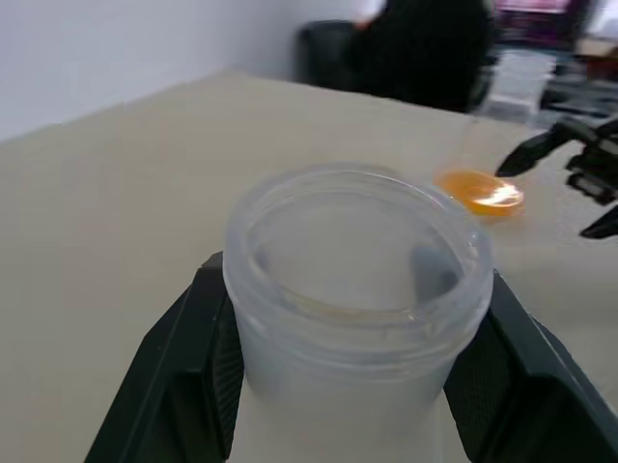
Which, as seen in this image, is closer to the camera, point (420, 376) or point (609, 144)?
point (420, 376)

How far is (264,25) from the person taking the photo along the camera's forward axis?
0.85m

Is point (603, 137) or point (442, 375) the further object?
point (603, 137)

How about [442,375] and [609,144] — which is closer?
[442,375]

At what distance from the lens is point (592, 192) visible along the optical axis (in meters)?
0.28

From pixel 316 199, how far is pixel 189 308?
0.108 feet

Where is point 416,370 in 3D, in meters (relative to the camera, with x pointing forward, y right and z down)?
(0.061, 0.017, 0.022)

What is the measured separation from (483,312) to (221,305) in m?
0.04

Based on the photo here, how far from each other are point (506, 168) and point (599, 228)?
0.08m

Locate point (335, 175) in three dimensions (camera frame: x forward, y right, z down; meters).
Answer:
(0.080, 0.006, -0.012)

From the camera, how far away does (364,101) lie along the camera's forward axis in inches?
29.92

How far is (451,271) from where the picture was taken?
0.07 m

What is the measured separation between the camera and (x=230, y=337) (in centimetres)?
6.7

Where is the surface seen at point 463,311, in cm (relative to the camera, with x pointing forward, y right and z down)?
(6.2, 2.6, 1.3)

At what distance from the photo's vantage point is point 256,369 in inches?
2.78

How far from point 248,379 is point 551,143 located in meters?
0.31

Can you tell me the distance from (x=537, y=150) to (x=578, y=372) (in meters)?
0.28

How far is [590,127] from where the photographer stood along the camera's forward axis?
10.81 inches

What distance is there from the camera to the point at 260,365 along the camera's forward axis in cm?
6.8

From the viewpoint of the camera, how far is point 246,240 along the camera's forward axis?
6.9cm

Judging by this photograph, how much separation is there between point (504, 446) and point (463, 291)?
0.03m
